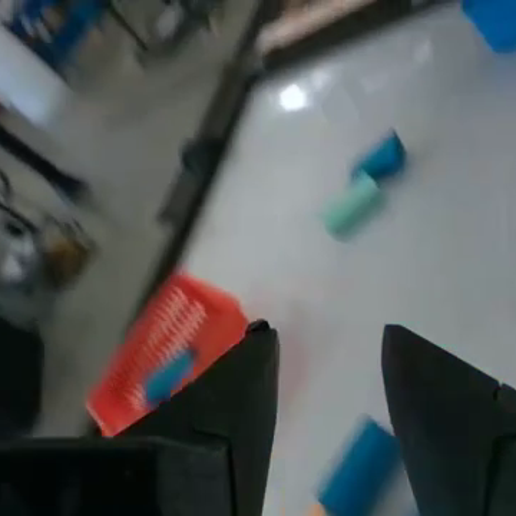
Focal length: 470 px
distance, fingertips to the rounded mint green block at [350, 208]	34 cm
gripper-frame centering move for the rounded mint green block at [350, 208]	right: 5 cm, down: 5 cm
